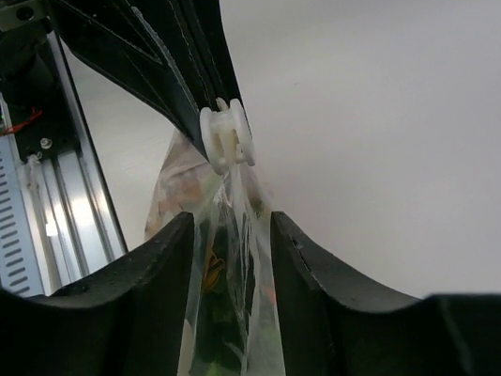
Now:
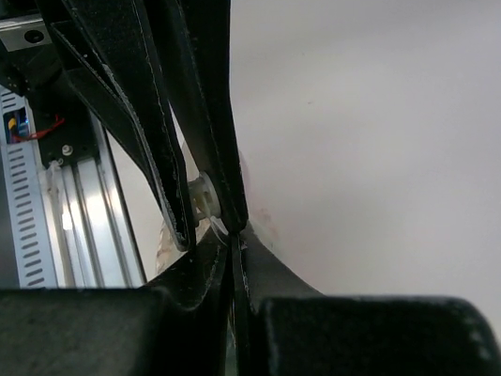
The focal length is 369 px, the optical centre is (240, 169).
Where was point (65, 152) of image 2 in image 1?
[43, 145]
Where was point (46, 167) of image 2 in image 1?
[24, 162]
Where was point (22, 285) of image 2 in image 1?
[4, 285]
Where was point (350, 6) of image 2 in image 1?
out of view
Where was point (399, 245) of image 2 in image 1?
[393, 224]
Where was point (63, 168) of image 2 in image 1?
[42, 162]
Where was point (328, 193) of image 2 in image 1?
[319, 174]
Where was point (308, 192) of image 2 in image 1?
[298, 174]
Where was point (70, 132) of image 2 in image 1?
[48, 124]
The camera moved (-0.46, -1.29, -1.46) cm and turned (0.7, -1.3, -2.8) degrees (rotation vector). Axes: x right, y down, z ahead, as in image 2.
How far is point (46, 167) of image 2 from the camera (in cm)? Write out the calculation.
Same point in image 1: (24, 162)
Lens distortion: small
With the camera's turn undone = (24, 162) rotated by (-0.7, 1.3, 2.8) degrees = (36, 156)
Parallax in y = 156 − 167 = -11 px
Pixels from centre = 156 − 169 = -13 px
Depth = (focal length × move down − pixels from centre × move ahead) ÷ parallax = (369 × (-1.29) − (-13) × (-1.46)) ÷ (-11) = (-476.01 − 18.98) ÷ (-11) = -494.99 ÷ (-11) = 45.0 cm
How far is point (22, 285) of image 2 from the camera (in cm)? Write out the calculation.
Same point in image 1: (4, 285)
Lens distortion: small
With the camera's turn undone = (4, 285) rotated by (-0.7, 1.3, 2.8) degrees = (9, 277)
Parallax in x = 9 − 22 = -13 px
Pixels from centre = 9 − 240 = -231 px
Depth = (focal length × move right − pixels from centre × move ahead) ÷ parallax = (369 × (-0.46) − (-231) × (-1.46)) ÷ (-13) = (-169.74 − 337.26) ÷ (-13) = -507 ÷ (-13) = 39.0 cm
